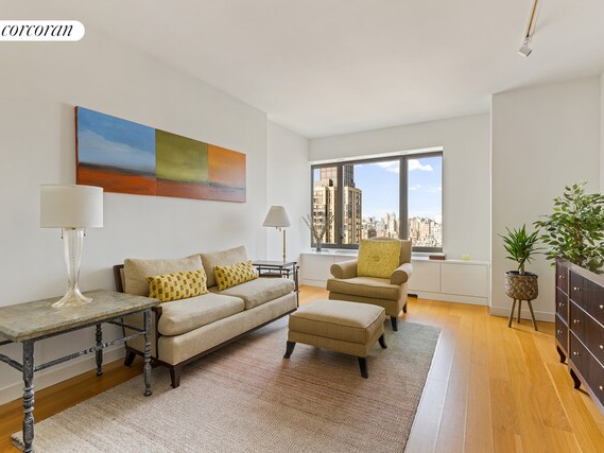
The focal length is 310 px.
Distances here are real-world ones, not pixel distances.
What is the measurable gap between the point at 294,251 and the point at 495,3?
168 inches

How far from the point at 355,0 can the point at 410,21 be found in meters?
0.52

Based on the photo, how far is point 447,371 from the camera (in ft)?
8.02

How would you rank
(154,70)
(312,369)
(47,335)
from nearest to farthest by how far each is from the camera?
1. (47,335)
2. (312,369)
3. (154,70)

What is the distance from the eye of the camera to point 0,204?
2.06 m

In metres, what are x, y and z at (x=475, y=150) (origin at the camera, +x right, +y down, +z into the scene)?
(2.64, -1.16, 4.62)

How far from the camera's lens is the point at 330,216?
6.06 m

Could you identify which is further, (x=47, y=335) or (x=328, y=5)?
(x=328, y=5)

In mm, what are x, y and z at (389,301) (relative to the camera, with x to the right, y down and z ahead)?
(955, 824, 3340)

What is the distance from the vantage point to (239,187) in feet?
13.3

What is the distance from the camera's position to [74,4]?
7.43ft

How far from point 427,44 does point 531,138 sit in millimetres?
1969

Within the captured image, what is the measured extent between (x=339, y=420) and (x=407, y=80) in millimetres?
3378

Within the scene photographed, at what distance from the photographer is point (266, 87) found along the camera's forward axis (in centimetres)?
366

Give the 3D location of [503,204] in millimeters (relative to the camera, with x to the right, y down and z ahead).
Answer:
(2521, -278, 3779)

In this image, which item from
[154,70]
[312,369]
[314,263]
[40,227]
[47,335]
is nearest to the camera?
[47,335]

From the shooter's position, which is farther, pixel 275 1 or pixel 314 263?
pixel 314 263

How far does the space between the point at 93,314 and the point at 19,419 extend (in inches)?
32.4

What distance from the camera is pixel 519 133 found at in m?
3.68

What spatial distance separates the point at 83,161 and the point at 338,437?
2.68 meters

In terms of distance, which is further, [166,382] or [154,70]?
[154,70]

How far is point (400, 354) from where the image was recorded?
2728 mm

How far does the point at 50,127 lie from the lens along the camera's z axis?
2.32 meters
